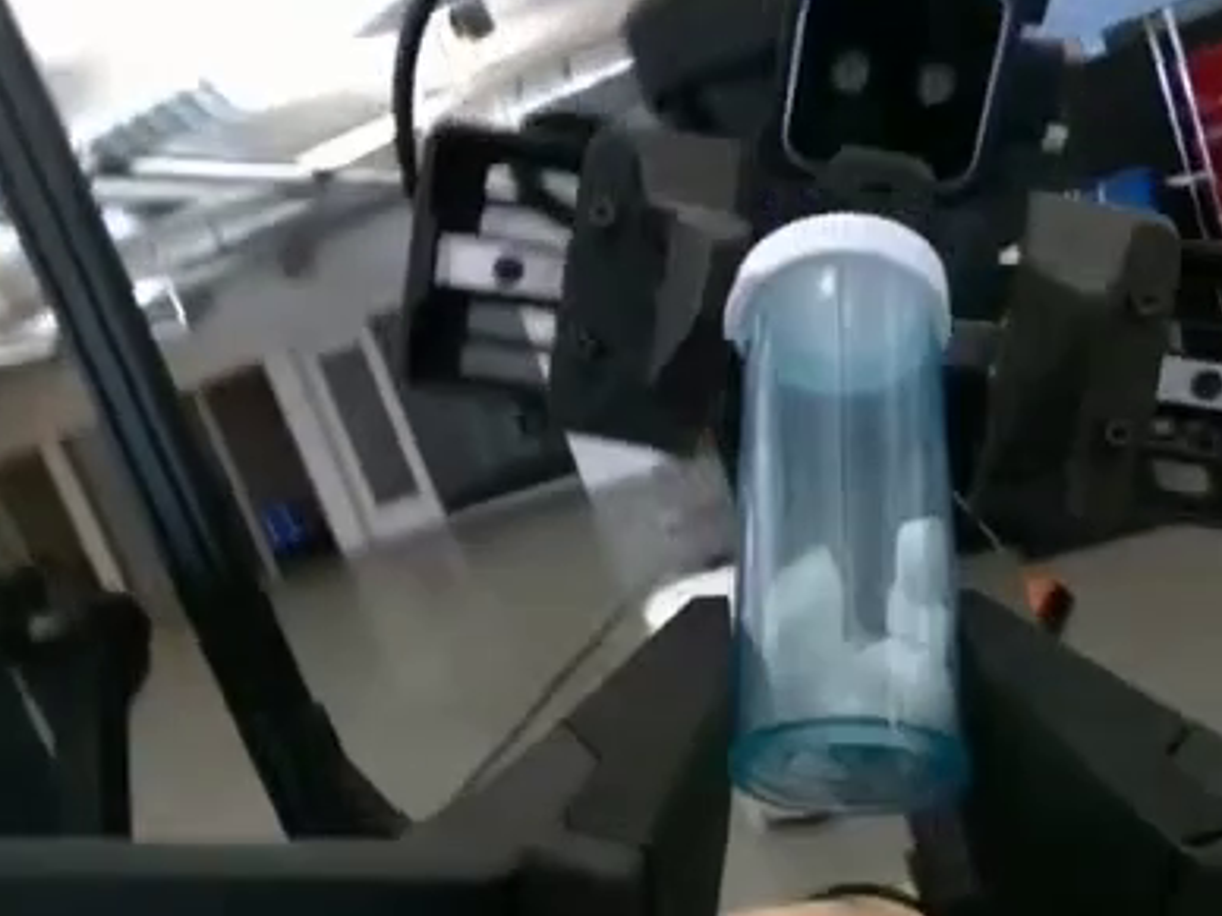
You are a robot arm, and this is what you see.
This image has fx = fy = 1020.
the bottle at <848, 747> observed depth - 9 cm
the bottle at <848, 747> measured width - 2 cm
